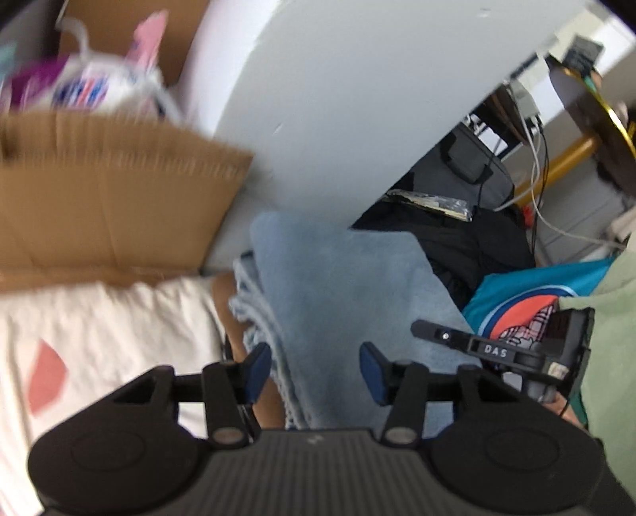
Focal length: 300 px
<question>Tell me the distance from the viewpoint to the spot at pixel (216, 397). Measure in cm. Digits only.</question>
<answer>7.5</answer>
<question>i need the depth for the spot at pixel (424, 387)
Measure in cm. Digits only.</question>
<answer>8.0</answer>
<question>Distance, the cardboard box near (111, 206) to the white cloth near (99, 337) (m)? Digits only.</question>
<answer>0.142</answer>
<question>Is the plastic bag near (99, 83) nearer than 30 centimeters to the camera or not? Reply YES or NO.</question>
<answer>YES</answer>
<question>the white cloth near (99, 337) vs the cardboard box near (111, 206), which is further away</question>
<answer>white cloth</answer>
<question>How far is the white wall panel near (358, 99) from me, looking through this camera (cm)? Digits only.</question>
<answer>20.8</answer>
